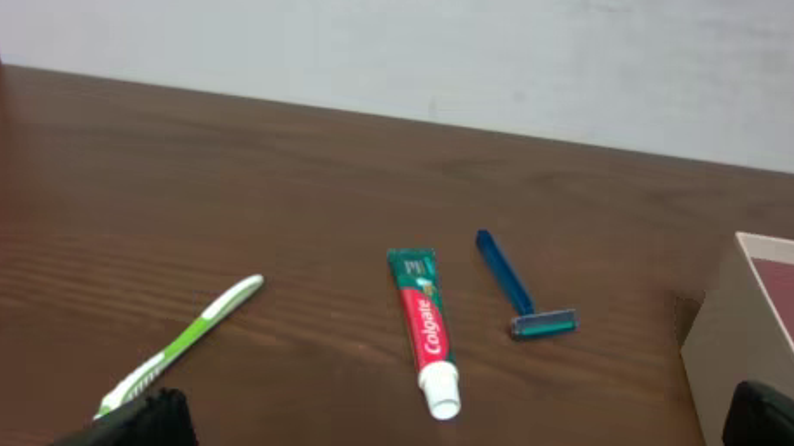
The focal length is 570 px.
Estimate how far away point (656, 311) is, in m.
0.390
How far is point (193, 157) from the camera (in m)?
0.506
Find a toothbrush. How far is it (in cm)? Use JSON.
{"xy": [139, 379], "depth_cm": 28.9}
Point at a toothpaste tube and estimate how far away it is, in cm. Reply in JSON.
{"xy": [410, 259], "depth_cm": 39.2}
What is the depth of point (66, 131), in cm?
52.2
